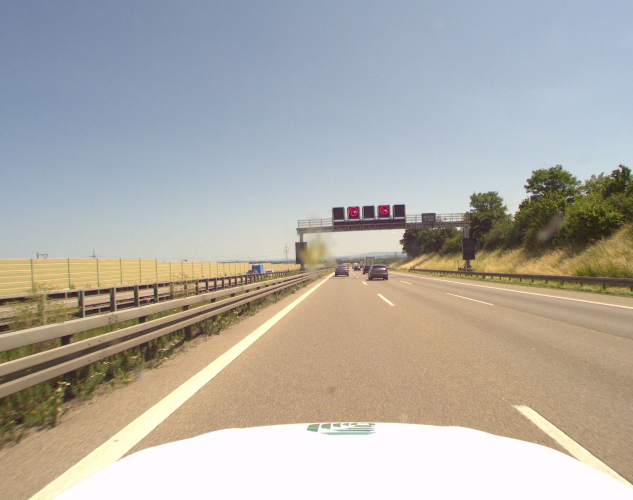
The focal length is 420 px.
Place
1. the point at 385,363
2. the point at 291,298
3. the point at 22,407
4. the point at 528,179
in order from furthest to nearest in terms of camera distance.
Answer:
the point at 528,179, the point at 291,298, the point at 385,363, the point at 22,407

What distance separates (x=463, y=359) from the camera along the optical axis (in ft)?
21.1

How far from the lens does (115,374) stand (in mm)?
6048

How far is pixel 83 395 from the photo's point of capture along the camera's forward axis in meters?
5.07

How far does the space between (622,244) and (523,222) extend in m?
22.8

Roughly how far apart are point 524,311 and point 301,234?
42120mm

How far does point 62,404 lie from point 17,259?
4023 centimetres

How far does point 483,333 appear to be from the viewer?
8.66 meters

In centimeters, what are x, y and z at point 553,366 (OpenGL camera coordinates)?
(341, -166, -581)

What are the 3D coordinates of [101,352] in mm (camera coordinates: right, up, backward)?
(-2730, -1299, -5458)

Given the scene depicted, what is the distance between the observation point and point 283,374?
5881 mm

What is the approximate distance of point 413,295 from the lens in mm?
19953

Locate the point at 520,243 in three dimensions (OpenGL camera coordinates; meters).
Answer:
(24.29, 0.78, -48.67)

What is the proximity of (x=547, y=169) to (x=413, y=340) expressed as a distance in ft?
165

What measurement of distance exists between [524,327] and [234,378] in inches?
277

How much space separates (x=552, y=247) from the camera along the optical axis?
39269mm

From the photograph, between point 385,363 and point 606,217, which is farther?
point 606,217

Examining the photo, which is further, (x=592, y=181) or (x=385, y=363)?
(x=592, y=181)

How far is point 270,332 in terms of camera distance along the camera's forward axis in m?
9.61

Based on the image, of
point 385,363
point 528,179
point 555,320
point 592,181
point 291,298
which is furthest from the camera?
point 528,179

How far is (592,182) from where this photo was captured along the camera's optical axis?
40.3m

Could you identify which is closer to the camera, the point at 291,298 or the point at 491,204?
the point at 291,298

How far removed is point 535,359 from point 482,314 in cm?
601
